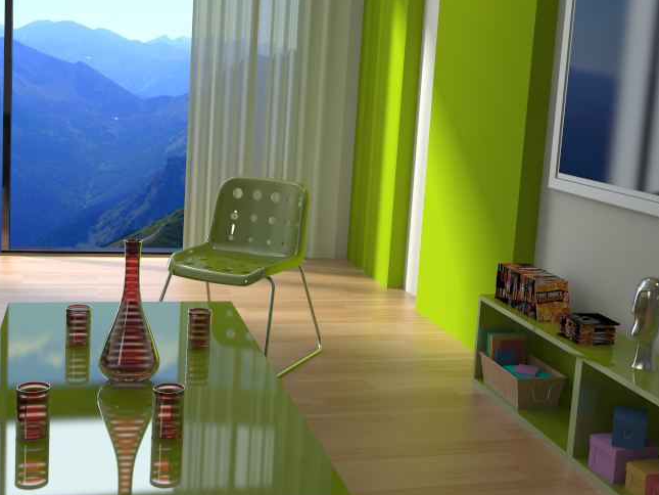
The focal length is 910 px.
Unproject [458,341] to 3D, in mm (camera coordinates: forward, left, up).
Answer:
(4448, -633, -458)

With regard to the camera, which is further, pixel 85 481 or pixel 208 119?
pixel 208 119

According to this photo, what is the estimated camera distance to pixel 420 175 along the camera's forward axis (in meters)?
5.25

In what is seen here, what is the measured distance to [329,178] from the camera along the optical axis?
607 centimetres

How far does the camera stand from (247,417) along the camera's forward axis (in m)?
2.36

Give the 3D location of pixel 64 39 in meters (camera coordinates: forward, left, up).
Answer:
(11.41, 3.32, 2.61)

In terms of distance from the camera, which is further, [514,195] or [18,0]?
[18,0]

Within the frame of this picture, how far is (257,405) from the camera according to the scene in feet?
8.04

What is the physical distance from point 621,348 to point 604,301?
1.05 ft

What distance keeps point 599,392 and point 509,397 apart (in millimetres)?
563

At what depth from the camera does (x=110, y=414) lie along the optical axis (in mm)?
2331

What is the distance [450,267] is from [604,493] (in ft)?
6.09

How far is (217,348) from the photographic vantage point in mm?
2934

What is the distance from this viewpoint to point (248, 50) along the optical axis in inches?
226

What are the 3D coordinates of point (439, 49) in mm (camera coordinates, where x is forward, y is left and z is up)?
(4711, -581, 1040)

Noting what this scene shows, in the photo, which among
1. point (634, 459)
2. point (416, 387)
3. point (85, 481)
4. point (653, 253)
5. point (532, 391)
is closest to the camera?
point (85, 481)

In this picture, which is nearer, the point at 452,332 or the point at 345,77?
the point at 452,332

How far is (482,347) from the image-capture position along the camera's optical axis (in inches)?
150

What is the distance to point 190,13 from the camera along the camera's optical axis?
11.6 meters

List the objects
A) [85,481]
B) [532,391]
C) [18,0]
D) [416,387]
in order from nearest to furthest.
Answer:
1. [85,481]
2. [532,391]
3. [416,387]
4. [18,0]

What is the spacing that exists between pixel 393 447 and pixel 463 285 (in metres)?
1.44

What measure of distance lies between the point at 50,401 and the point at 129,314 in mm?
303

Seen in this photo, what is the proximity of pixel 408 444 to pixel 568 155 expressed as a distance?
1.32 metres
